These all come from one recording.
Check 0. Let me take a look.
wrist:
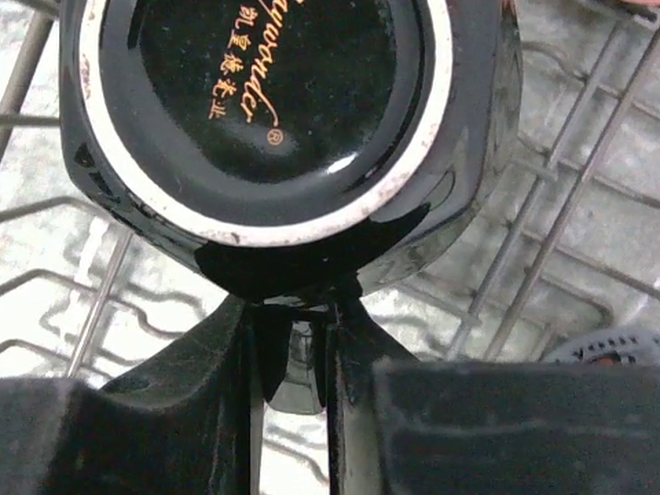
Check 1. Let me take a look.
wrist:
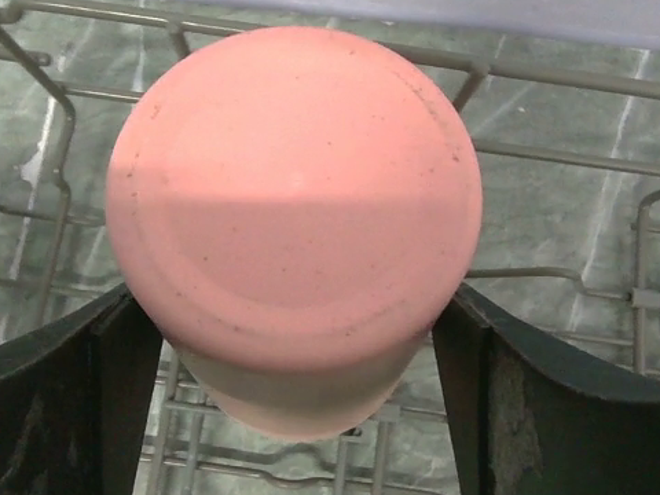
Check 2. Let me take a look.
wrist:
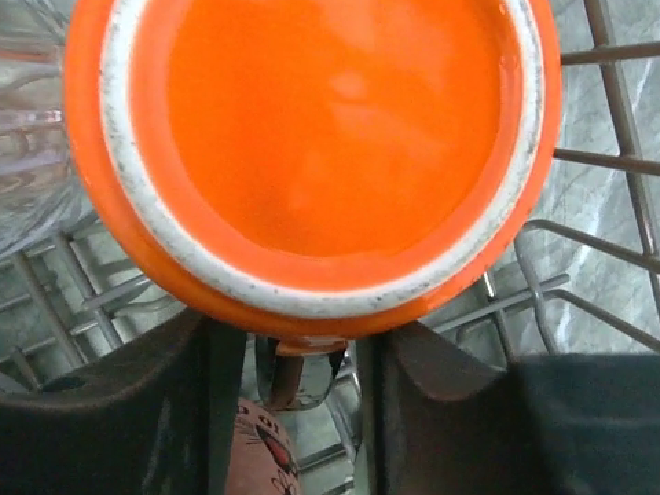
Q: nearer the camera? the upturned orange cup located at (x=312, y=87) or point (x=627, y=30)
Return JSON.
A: {"estimate": "upturned orange cup located at (x=312, y=87)"}
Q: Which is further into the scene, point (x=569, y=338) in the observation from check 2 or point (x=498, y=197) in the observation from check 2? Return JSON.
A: {"estimate": "point (x=569, y=338) in the observation from check 2"}
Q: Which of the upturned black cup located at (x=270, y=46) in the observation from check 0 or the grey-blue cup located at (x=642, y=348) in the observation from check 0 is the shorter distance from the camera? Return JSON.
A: {"estimate": "upturned black cup"}
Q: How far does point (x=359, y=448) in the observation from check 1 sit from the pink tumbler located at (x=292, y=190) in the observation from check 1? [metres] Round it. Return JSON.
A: {"estimate_m": 0.15}
